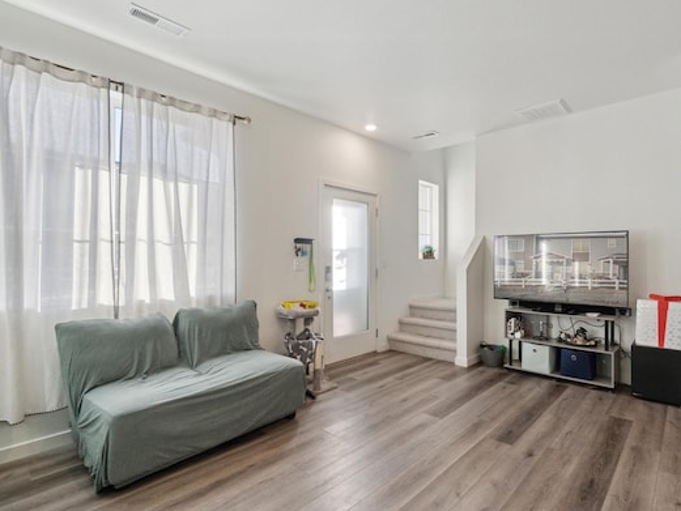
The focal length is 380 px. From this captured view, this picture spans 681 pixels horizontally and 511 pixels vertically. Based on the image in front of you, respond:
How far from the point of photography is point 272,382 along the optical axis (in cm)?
288

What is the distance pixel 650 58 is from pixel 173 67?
3935mm

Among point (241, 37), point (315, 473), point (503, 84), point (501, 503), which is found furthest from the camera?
point (503, 84)

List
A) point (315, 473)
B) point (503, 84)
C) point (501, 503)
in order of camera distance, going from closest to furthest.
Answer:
point (501, 503)
point (315, 473)
point (503, 84)

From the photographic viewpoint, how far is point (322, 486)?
85.7 inches

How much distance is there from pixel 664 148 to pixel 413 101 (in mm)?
2489

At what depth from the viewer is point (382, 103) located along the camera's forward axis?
3977 mm

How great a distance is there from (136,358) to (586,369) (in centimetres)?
408

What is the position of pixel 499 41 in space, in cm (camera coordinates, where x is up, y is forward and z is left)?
(160, 279, -119)

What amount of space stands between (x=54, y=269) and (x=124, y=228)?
1.68 feet

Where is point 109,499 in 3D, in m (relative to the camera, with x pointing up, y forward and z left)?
(-1.33, 2.14, 1.25)

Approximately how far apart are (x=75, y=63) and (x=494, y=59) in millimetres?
3145

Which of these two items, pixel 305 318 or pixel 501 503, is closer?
pixel 501 503

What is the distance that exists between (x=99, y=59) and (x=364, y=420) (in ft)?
11.1

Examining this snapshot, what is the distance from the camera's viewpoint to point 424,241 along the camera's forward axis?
6396mm

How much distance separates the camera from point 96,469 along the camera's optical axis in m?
2.20

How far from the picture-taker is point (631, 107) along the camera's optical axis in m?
3.73

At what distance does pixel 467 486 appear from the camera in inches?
83.4

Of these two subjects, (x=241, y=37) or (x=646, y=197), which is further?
(x=646, y=197)

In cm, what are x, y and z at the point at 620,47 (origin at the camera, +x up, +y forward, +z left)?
(160, 282, -216)

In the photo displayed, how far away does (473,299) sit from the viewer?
4.66 metres

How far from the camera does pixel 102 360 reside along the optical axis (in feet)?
8.50

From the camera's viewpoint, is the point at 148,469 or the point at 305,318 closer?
the point at 148,469
